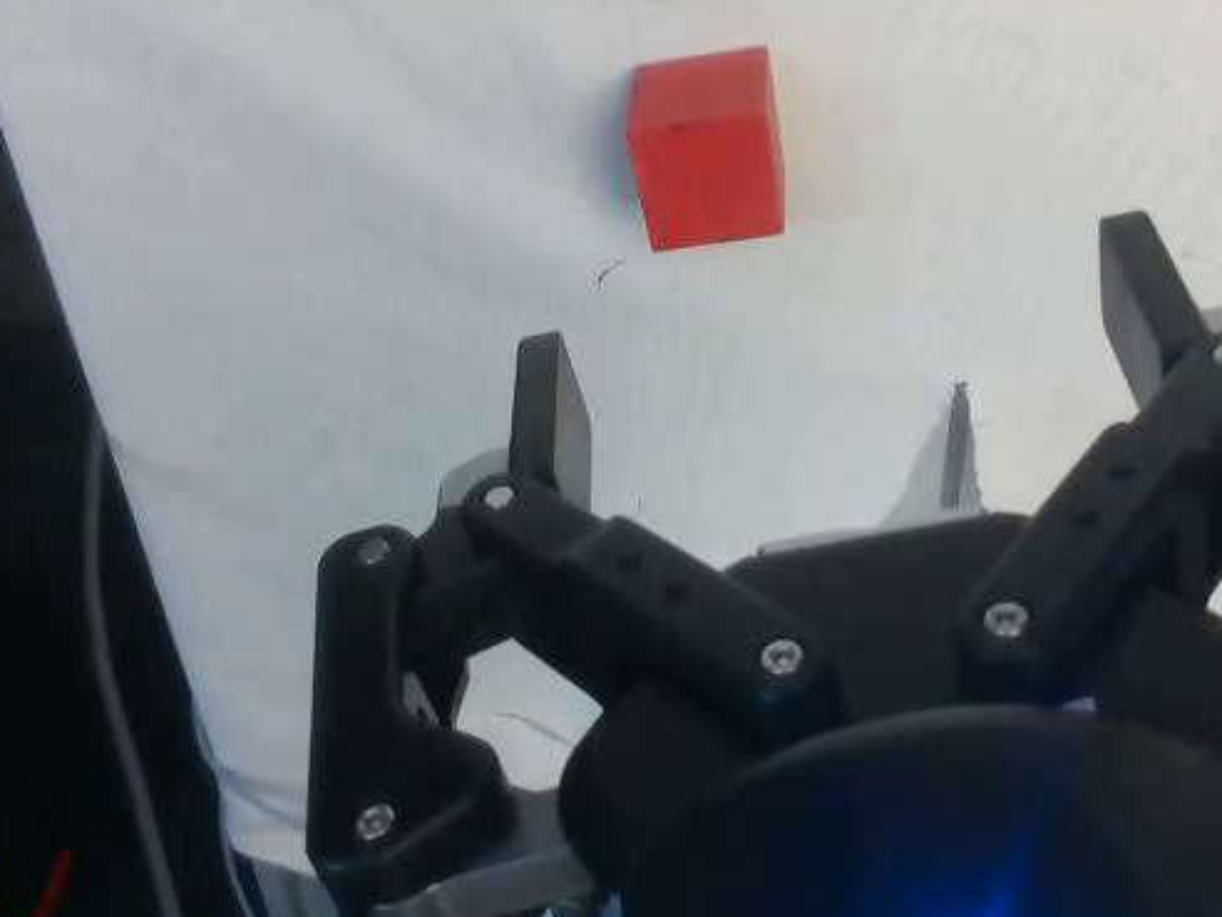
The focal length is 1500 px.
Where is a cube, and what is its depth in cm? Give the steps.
Position in the image: (704, 113)
Edge pixels: (692, 58), (718, 240)
Size in the image = √((718 − 692)² + (240 − 58)²) = 184 px
True size ≈ 6.6 cm
Depth = focal length × true size / size in the image = 1500 × 6.6 / 184 = 53.8 cm
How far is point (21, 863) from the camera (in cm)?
108.5
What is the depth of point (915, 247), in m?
0.596
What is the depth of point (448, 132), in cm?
57.7
